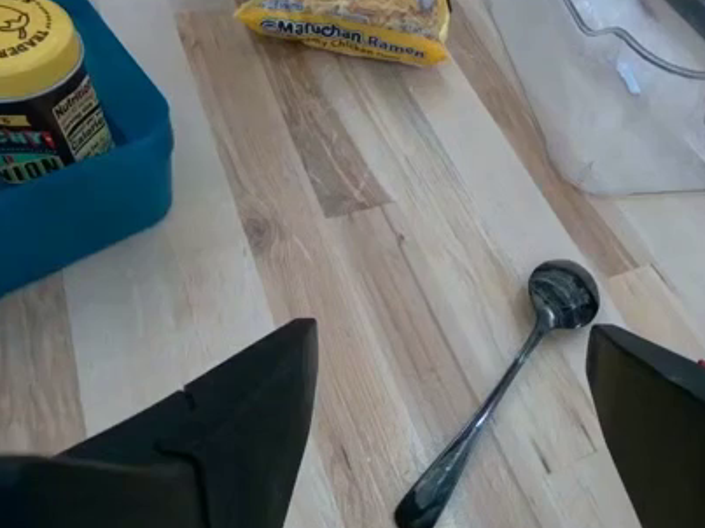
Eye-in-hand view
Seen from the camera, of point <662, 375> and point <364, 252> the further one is point <364, 252>.
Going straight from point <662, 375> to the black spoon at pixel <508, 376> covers 8 in.
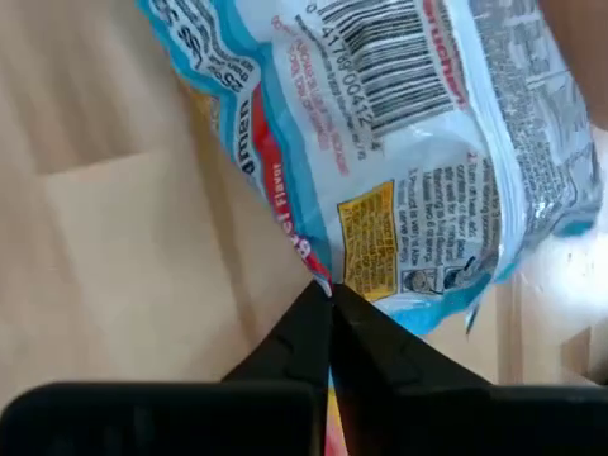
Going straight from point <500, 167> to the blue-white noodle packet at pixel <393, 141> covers 1 in.
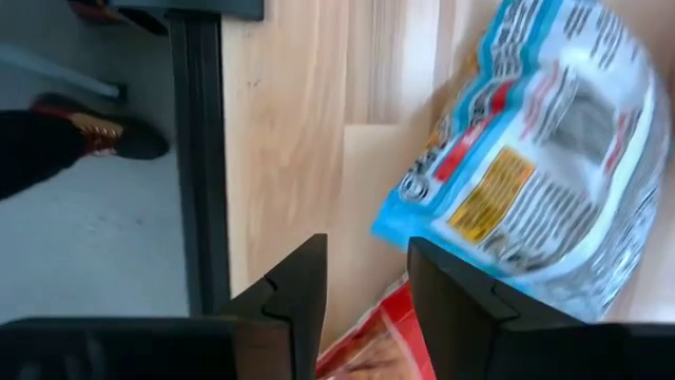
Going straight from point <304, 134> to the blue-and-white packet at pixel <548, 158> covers 4 in.
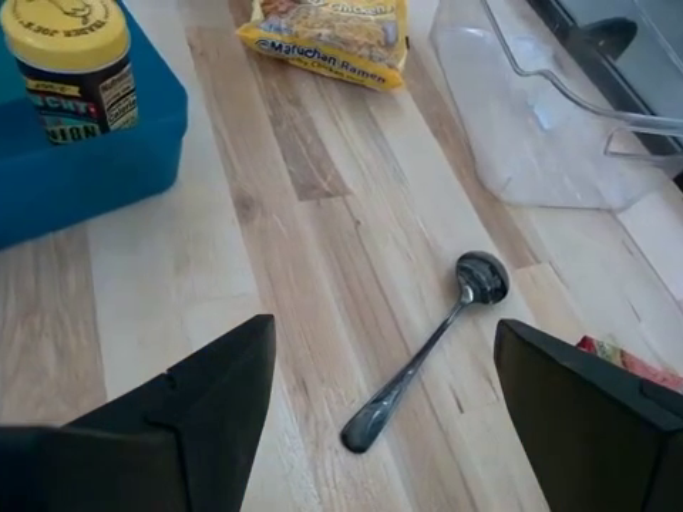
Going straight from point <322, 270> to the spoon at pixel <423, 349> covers 3 in.
